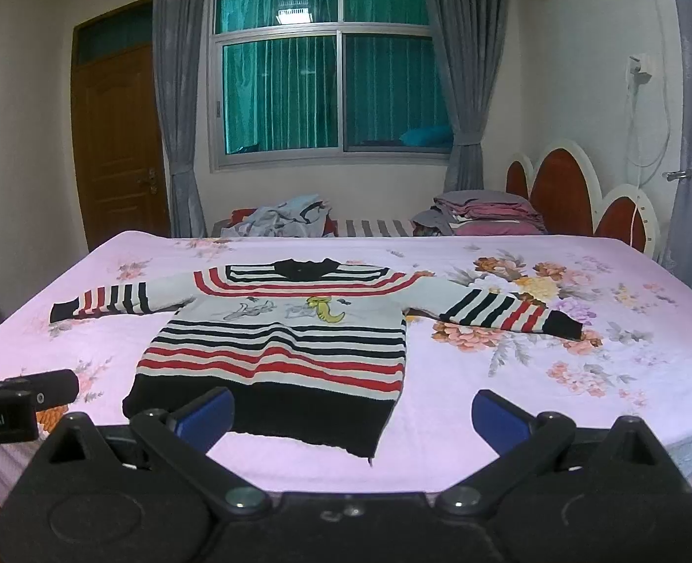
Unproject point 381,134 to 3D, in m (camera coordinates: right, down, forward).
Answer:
(0.234, -0.997, 2.347)

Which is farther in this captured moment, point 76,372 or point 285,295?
point 285,295

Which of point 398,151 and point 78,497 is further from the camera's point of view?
point 398,151

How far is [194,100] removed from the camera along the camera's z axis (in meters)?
2.10

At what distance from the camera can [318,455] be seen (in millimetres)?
380

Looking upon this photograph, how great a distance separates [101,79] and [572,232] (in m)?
3.26

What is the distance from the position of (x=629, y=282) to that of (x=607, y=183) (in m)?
0.86

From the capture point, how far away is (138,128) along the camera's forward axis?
2.16 meters

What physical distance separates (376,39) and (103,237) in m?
2.49

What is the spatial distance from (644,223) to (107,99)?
3.27 meters

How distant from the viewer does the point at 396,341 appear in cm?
58.0

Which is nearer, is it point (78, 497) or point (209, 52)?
point (78, 497)

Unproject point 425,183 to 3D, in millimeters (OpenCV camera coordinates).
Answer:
(534, -670, 2388)

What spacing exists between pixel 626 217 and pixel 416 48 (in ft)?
5.78

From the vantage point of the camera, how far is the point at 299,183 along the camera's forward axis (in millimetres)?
2376

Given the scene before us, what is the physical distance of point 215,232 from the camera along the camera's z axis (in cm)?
231.4

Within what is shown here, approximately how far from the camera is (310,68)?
216.3 cm

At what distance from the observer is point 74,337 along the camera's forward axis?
1.919 feet

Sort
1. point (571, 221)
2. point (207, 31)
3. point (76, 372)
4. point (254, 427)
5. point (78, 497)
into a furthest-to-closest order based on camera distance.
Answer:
point (207, 31), point (571, 221), point (76, 372), point (254, 427), point (78, 497)

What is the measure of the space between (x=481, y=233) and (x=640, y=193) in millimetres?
714

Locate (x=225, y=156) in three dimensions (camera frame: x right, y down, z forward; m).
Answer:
(-0.826, -0.870, 2.334)

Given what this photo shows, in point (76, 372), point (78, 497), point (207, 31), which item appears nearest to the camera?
point (78, 497)

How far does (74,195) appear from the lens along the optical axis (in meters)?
2.30
